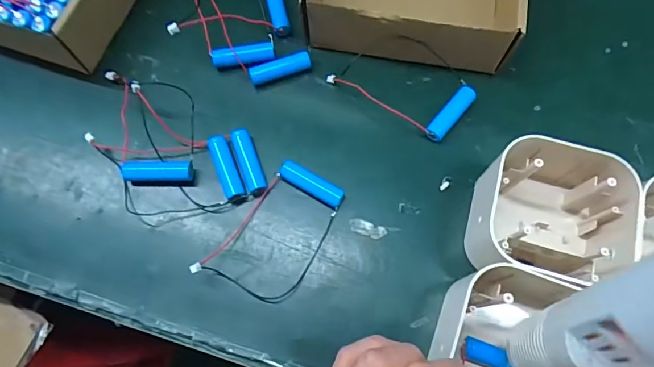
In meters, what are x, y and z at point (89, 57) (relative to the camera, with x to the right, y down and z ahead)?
(-0.188, -0.100, 0.353)

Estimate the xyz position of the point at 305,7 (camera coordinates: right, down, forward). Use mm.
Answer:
(-17, -134, 337)

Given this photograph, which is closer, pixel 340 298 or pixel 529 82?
pixel 340 298

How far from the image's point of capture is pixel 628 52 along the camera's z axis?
37.6 cm

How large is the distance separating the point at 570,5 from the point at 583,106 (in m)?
0.10

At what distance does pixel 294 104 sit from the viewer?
36.6 cm

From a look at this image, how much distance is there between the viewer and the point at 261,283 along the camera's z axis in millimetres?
318

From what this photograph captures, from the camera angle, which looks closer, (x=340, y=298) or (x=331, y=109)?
(x=340, y=298)

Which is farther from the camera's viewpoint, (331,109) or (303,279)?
(331,109)

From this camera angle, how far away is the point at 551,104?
1.188 ft

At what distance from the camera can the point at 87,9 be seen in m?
0.34

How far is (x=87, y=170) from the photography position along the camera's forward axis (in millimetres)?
339

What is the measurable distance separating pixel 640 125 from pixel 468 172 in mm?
145

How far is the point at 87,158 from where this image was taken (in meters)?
0.34

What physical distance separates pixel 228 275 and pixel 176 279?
0.125ft

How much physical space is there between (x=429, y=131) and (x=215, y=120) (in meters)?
0.17

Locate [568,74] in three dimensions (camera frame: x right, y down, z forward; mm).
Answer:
(201, -90, 370)

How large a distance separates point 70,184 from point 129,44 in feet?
0.41

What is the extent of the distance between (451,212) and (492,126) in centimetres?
8.0

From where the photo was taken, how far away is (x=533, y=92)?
36.6 cm

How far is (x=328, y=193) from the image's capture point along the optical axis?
0.33 metres
